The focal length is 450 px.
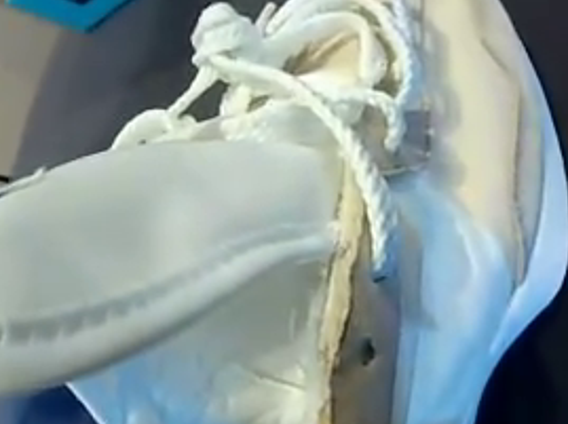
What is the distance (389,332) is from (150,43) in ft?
1.280

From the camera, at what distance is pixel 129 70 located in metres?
0.409

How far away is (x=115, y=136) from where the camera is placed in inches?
15.31

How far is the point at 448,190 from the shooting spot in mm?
102

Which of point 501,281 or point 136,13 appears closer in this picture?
point 501,281

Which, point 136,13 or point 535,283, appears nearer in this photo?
point 535,283

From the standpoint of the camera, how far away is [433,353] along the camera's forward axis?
96 millimetres

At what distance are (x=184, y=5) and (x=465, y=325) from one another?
14.85 inches

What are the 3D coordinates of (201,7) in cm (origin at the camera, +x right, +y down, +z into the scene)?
(-7.6, -17.5, 34.7)

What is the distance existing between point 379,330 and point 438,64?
0.073 metres

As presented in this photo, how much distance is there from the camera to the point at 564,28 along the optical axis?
0.150 meters

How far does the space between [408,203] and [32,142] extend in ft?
2.308

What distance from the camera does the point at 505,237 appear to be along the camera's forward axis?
0.100 metres

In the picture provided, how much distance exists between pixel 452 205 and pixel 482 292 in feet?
0.073

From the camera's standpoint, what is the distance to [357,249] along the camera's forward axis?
90mm

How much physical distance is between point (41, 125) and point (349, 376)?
27.27 inches

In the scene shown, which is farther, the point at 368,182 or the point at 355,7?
the point at 355,7

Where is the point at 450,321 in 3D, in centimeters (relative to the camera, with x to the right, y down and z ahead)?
(3.9, 2.5, 9.7)

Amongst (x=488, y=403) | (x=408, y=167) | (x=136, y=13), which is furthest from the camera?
(x=136, y=13)

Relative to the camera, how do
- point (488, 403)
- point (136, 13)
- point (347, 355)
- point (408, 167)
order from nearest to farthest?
point (347, 355)
point (408, 167)
point (488, 403)
point (136, 13)

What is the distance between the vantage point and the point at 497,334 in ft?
0.325

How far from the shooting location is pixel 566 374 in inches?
4.72

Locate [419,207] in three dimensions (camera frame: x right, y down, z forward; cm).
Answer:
(3.1, -0.1, 10.0)
